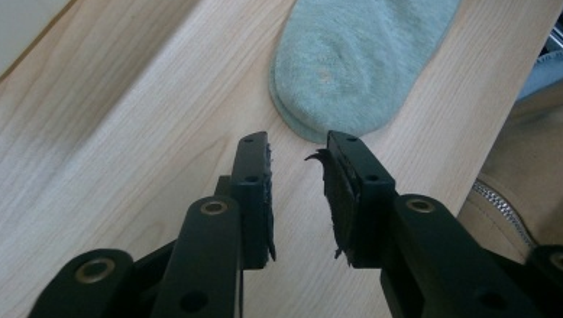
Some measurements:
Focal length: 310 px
Checking the sock near (x=359, y=55) against the spot at pixel (x=115, y=174), the farther from the camera turns out to be the sock near (x=359, y=55).
The image puts the spot at pixel (x=307, y=223) at a depth of 154 mm.
The estimated depth of the spot at pixel (x=207, y=113) from the camera is 148 mm.
Comparing the spot at pixel (x=110, y=106) with the spot at pixel (x=185, y=249), the object at greater depth is the spot at pixel (x=110, y=106).
In this image, the spot at pixel (x=505, y=140) is behind the spot at pixel (x=9, y=217) by roughly 91 mm.
The distance separating the sock near (x=359, y=55) and the spot at pixel (x=207, y=113) is roughly 80 mm.
